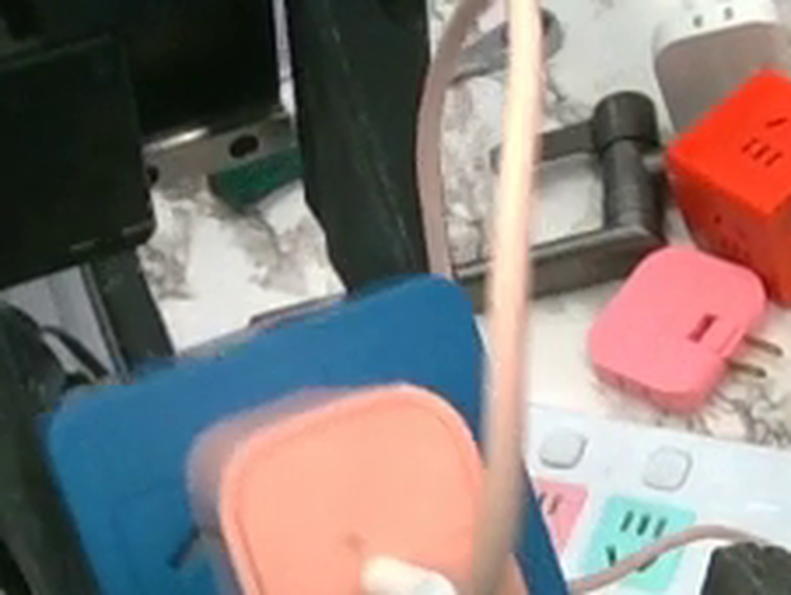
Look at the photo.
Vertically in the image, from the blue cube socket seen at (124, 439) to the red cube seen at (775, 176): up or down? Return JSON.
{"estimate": "up"}

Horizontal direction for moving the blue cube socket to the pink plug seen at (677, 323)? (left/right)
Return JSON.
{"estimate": "right"}

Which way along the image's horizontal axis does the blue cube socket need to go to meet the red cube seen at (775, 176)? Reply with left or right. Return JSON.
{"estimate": "right"}

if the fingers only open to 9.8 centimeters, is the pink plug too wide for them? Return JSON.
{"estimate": false}

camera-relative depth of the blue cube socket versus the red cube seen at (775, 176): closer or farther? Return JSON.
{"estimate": "closer"}

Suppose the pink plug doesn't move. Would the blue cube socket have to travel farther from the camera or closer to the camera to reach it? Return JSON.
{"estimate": "farther"}

